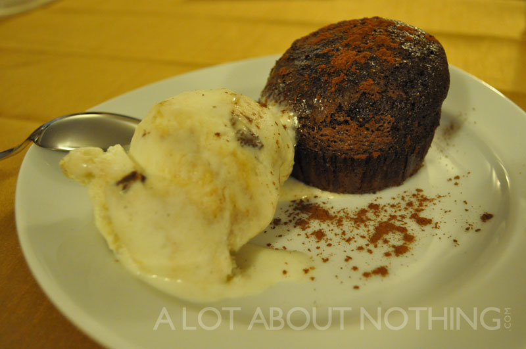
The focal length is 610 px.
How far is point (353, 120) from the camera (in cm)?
21.7
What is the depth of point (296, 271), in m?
0.20
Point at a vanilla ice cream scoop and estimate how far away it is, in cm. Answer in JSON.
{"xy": [192, 193], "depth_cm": 19.2}
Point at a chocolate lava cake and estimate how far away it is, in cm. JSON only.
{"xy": [360, 102], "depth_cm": 21.5}
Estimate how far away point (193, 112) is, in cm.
20.4
